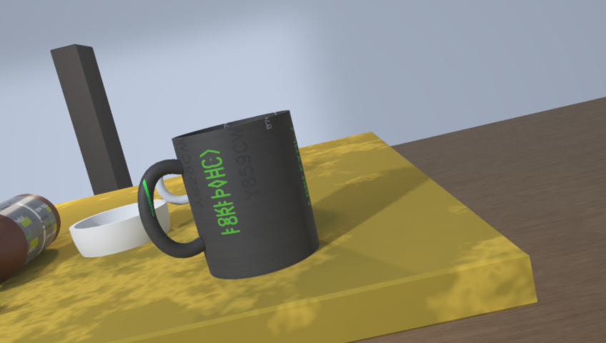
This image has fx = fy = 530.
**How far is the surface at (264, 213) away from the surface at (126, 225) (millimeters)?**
209

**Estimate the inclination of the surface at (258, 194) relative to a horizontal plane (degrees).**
89

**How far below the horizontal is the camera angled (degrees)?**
9

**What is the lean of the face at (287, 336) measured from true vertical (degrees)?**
0

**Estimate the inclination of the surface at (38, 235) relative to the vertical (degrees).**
10

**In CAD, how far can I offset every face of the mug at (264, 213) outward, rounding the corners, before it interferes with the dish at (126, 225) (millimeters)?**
130

